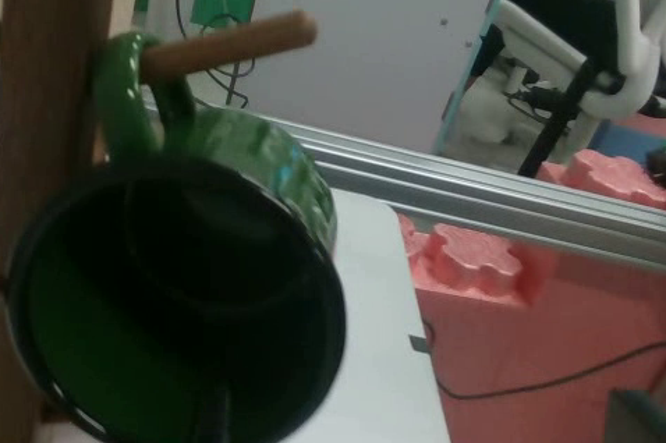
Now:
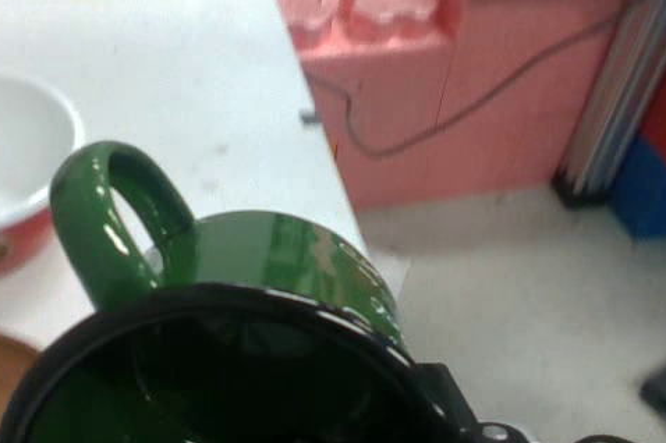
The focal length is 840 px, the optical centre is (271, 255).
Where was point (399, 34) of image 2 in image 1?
[478, 286]
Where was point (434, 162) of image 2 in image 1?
[480, 418]
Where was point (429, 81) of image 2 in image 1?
[496, 339]
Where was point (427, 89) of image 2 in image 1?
[492, 346]
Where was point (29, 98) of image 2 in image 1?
hidden
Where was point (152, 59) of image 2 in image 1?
hidden
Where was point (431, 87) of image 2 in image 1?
[496, 344]
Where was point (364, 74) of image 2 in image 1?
[436, 314]
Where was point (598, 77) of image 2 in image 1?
[659, 382]
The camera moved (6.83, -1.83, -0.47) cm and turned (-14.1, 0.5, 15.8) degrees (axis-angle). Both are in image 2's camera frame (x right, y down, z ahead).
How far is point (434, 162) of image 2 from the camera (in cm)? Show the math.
In image 1: (480, 418)
Lens distortion: small
Without the rotation = (480, 418) rotated by (14.1, -0.5, -15.8) degrees = (478, 151)
Shift in x = 478 - 434 = 44 px
Pixels from centre = 478 - 271 = 207 px
Depth = (focal length · move right - pixels from centre · move ahead) / shift = (840 · 6.83 - 207 · (-0.47)) / 44 = (5737.2 - (-97.29)) / 44 = 5834.49 / 44 = 132.6 cm
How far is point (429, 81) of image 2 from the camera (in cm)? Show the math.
In image 1: (496, 339)
Lens distortion: small
Without the rotation = (496, 339) rotated by (14.1, -0.5, -15.8) degrees = (477, 69)
Shift in x = 477 - 429 = 48 px
Pixels from centre = 477 - 271 = 206 px
Depth = (focal length · move right - pixels from centre · move ahead) / shift = (840 · 6.83 - 206 · (-0.47)) / 48 = (5737.2 - (-96.82)) / 48 = 5834.02 / 48 = 121.5 cm
